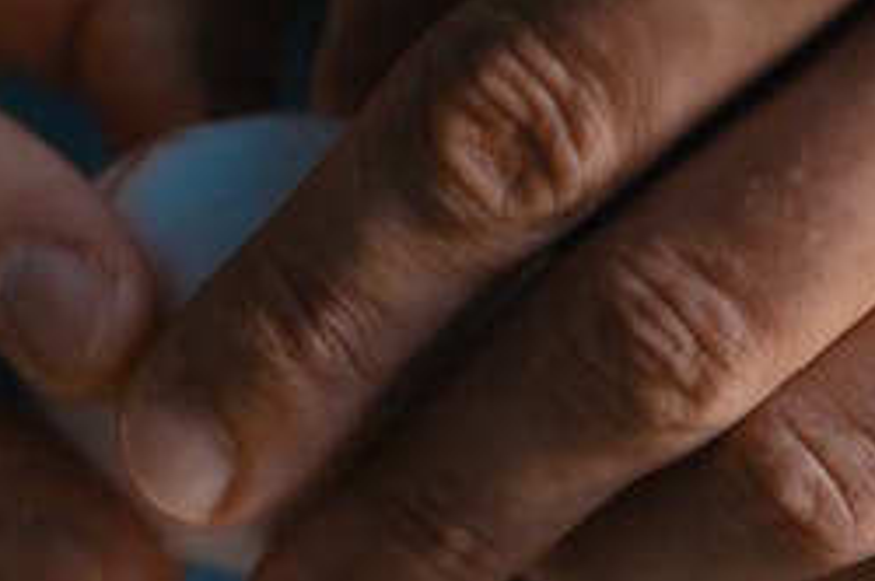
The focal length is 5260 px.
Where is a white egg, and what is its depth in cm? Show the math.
Pixel: (194, 246)
Endpoints: (162, 537), (229, 117)
Size in pixels = sqrt((229 - 162)**2 + (537 - 117)**2) = 425 px
Real size ~ 4.5 cm
Depth = focal length * real size / size in pixels = 5260 * 4.5 / 425 = 55.7 cm
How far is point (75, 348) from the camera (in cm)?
54.8
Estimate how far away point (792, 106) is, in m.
0.49
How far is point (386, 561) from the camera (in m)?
0.54
